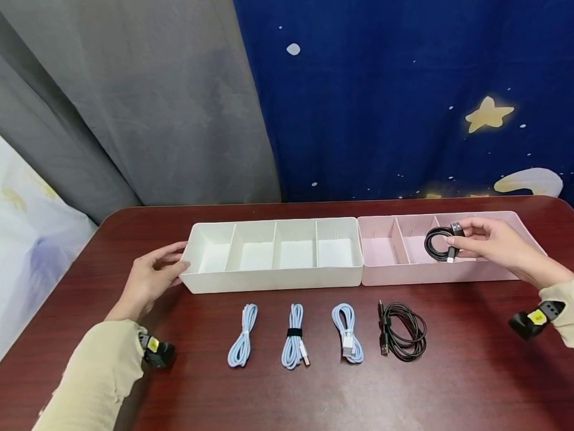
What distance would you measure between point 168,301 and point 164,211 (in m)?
0.259

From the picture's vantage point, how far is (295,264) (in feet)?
1.757

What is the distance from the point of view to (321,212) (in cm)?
62.8

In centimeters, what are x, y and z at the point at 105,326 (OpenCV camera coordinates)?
(-20.4, 14.0, 37.1)

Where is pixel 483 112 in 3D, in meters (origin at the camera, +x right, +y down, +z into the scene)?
(0.334, -0.195, 0.462)

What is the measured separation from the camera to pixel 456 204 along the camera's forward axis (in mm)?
606

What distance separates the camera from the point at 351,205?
2.121ft

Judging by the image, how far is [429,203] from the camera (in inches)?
24.30

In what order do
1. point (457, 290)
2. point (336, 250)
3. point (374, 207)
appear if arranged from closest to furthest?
point (457, 290)
point (336, 250)
point (374, 207)

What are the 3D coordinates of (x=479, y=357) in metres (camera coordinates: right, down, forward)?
(0.268, 0.220, 0.380)

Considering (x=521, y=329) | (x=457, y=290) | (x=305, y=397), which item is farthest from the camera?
(x=457, y=290)

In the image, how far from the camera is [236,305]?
489mm

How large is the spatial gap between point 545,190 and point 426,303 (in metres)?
0.419

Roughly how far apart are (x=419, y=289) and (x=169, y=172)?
533 millimetres

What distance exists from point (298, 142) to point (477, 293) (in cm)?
41.7

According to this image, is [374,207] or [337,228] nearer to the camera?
[337,228]

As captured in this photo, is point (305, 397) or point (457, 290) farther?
point (457, 290)

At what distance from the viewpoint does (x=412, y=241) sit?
53.0 centimetres

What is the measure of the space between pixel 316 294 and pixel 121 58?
0.489 metres

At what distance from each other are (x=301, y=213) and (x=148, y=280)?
31.3 centimetres

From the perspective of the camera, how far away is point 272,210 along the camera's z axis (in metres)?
0.659

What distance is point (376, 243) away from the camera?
54.8cm

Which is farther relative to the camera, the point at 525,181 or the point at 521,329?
the point at 525,181
